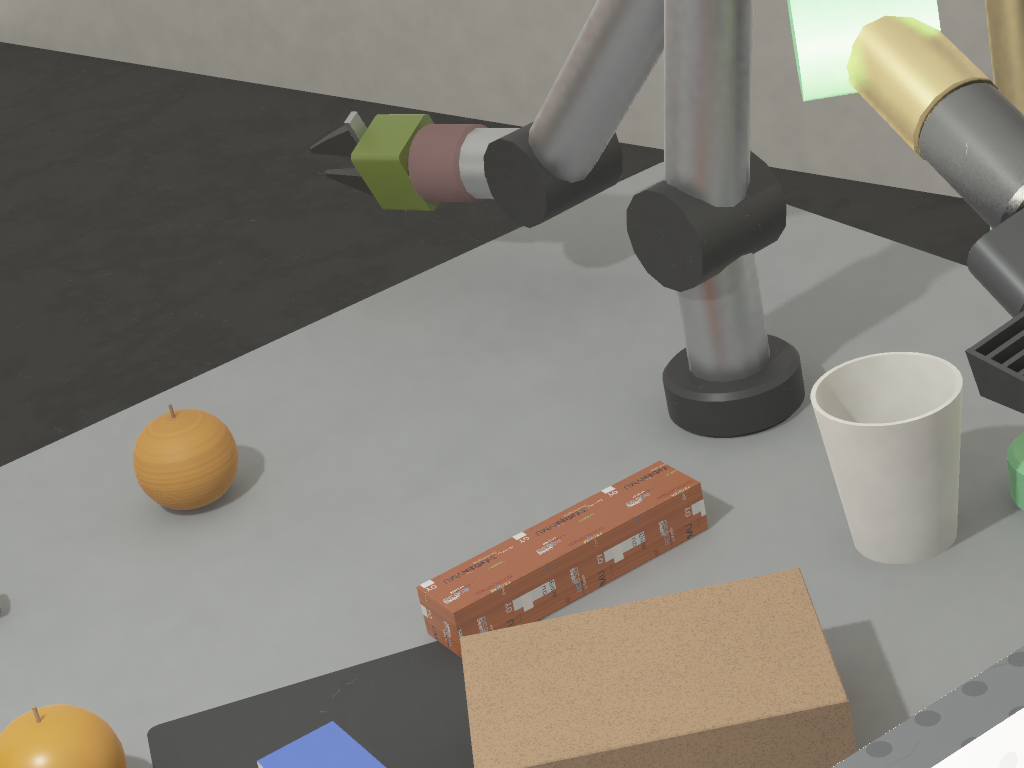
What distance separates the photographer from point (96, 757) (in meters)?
1.284

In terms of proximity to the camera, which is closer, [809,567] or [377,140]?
[809,567]

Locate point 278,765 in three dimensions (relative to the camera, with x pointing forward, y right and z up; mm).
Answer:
(1269, -128, -210)

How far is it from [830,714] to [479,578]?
0.291 metres

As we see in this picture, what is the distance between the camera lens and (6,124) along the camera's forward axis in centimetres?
505.1

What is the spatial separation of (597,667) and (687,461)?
0.331 metres

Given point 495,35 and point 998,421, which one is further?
point 495,35

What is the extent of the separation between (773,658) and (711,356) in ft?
1.236

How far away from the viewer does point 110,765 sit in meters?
1.290

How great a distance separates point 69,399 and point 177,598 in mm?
2289

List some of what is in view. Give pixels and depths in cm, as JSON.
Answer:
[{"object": "box", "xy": [565, 556], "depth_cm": 141.5}]

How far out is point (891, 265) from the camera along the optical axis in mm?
1760

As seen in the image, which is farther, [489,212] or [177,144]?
[177,144]

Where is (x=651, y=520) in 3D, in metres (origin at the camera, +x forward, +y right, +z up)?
(1.446, 0.087, -0.085)

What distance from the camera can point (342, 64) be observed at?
474.4 cm

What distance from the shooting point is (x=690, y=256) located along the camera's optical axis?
1.510 m

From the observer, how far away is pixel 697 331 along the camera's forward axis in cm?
156.2

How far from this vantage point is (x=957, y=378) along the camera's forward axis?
1372 millimetres
